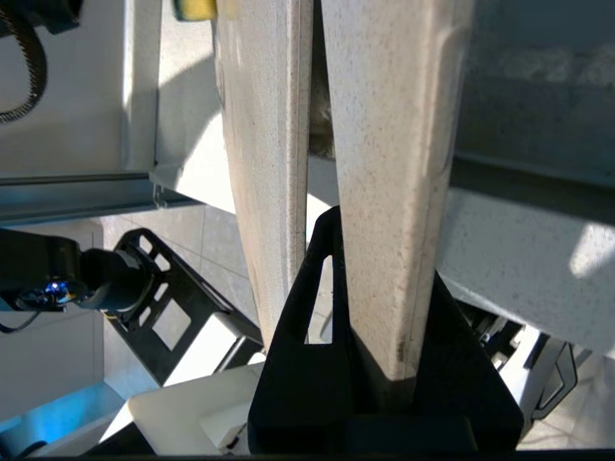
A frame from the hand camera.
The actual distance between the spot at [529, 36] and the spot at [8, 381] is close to 300 cm.
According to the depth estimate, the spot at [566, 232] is 32 cm from the camera.
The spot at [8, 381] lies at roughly 242 cm from the camera.
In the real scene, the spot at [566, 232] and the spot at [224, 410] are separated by 33 cm, point to point.
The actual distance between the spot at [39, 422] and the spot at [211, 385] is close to 354 cm.
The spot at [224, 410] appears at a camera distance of 38 cm.
